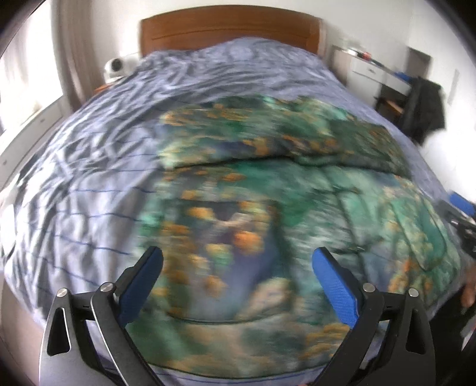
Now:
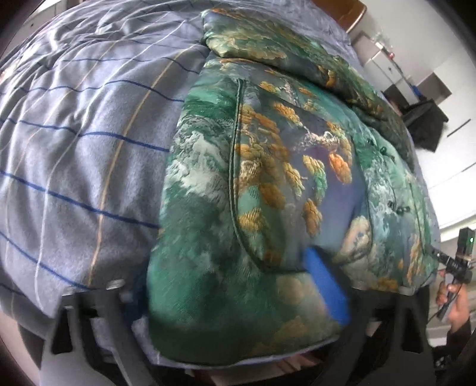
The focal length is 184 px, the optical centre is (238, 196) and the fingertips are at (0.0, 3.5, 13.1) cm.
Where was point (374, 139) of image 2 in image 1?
[325, 181]
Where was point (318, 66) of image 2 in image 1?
[246, 140]
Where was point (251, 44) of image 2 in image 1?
[186, 153]
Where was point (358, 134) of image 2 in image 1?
[292, 191]
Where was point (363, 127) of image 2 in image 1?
[306, 176]
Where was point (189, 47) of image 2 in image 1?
[150, 166]
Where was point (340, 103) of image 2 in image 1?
[278, 163]
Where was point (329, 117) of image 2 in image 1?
[248, 194]
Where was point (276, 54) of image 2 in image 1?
[205, 152]
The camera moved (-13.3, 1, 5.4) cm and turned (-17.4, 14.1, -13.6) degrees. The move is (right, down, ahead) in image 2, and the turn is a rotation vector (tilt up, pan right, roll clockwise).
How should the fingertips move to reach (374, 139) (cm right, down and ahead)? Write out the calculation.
Same point in image 1: (325, 181)
Lens distortion: too large to triangulate
Depth by eye ~ 21.1 cm
Right of the camera ~ 20.7 cm
Down from the camera ~ -8.6 cm
From the fingertips = (right, down, depth) - fingertips = (20.7, -8.6, 21.1) - (0.0, 3.5, 13.1) = (20.7, -12.1, 8.0) cm
Between the fingers? no
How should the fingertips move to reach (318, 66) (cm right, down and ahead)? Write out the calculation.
Same point in image 1: (246, 140)
Lens distortion: too large to triangulate
Depth by eye ~ 19.2 cm
Right of the camera ~ 11.3 cm
Down from the camera ~ -18.5 cm
From the fingertips = (right, down, depth) - fingertips = (11.3, -18.5, 19.2) - (0.0, 3.5, 13.1) = (11.3, -22.0, 6.1) cm
Between the fingers? no
